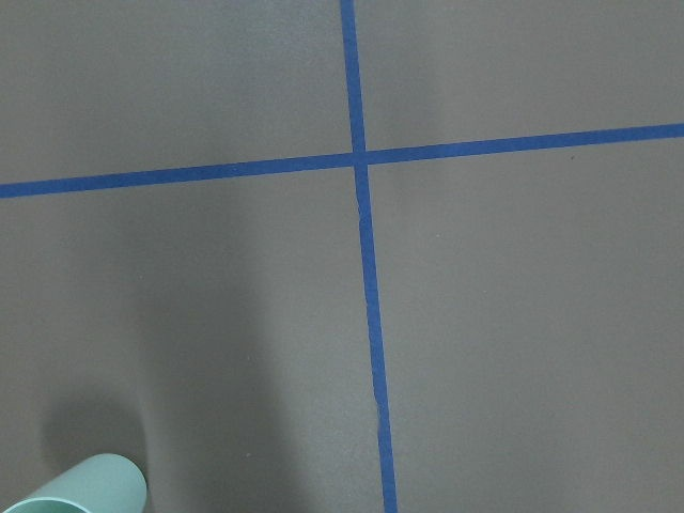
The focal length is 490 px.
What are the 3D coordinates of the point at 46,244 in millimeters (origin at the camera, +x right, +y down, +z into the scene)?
(-217, -8, 360)

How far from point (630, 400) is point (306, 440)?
251mm

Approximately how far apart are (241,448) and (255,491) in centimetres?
3.5

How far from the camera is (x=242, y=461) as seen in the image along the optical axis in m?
0.37

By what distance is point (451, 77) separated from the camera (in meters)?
0.36

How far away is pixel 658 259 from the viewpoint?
37.5cm

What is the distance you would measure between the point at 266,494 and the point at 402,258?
0.677 ft

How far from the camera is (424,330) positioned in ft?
1.22

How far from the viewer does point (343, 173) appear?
1.196 ft

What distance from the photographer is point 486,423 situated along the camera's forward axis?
377 millimetres

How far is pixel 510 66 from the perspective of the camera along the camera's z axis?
0.36 m

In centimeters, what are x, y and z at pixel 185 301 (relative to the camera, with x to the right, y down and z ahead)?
(-11.6, 3.5, 36.5)

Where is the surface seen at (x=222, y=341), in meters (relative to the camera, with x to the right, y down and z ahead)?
(-0.089, 0.065, 0.368)

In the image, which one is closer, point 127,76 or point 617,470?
point 127,76

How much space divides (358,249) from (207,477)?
206mm

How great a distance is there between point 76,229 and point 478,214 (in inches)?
11.68

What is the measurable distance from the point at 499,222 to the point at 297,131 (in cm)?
16.5

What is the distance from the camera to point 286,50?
1.178 feet

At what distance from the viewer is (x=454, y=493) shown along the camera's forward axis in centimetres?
37.8
